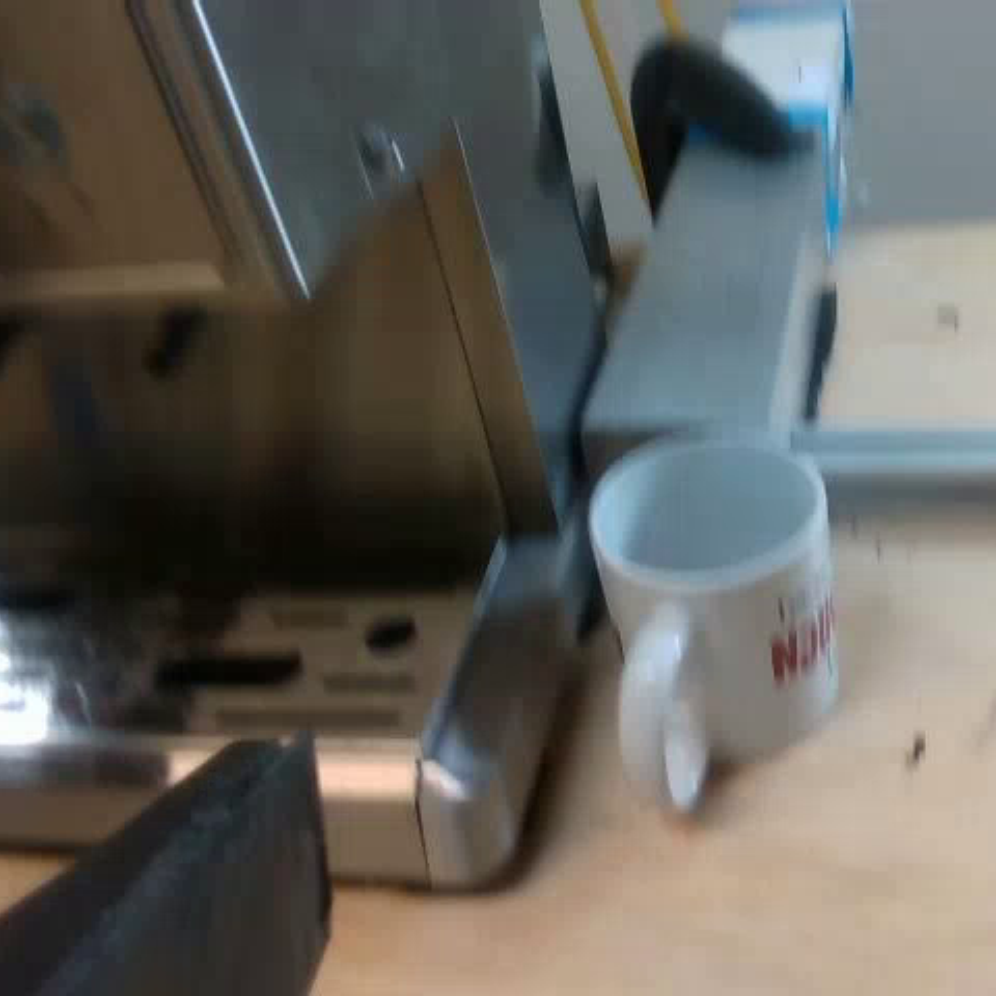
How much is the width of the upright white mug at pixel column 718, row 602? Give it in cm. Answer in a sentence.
The upright white mug at pixel column 718, row 602 is approximately 7 centimeters in width.
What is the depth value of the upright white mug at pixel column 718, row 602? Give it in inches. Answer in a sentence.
Looking through the camera, the upright white mug at pixel column 718, row 602 is about 16 inches away.
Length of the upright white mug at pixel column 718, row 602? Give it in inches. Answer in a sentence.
The longest side of the upright white mug at pixel column 718, row 602 is approximately 5 inches.
